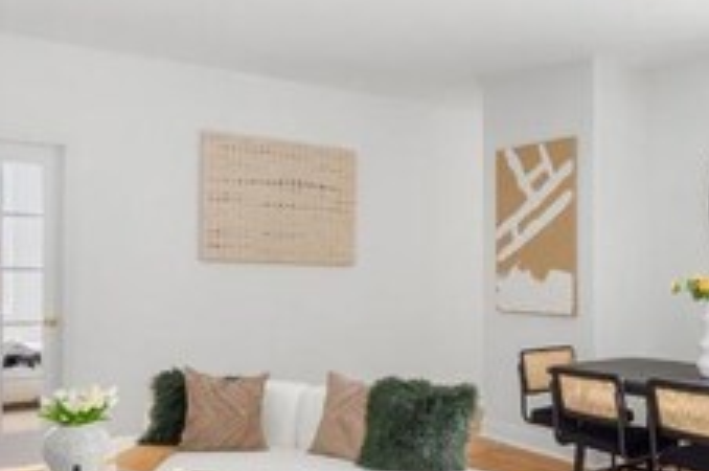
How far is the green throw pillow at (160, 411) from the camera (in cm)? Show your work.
Opposite edges: (174, 367), (161, 446)
Real size ~ 37.3 cm
Size in pixels = sqrt((174 - 161)**2 + (446 - 367)**2) = 80 px
Focal length ~ 800 px
Depth = focal length * real size / size in pixels = 800 * 37.3 / 80 = 373.0 cm
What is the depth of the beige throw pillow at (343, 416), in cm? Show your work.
Opposite edges: (352, 377), (334, 458)
Real size ~ 37.4 cm
Size in pixels = sqrt((352 - 334)**2 + (458 - 377)**2) = 83 px
Depth = focal length * real size / size in pixels = 800 * 37.4 / 83 = 360.5 cm
